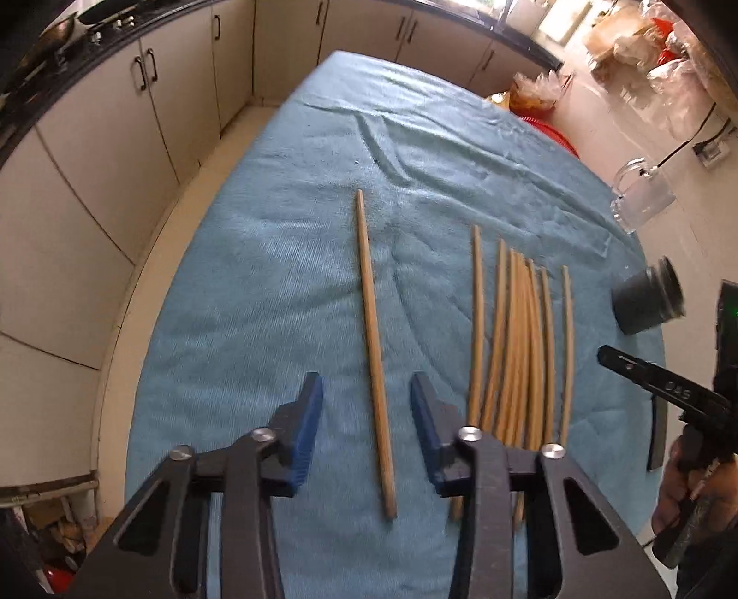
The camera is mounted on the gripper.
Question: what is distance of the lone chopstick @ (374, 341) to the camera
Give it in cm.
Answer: It's roughly 17.8cm from the lens.

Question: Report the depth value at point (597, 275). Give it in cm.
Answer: 28.4cm or so.

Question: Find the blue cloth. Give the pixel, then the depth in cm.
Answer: (286, 258), 18.6cm

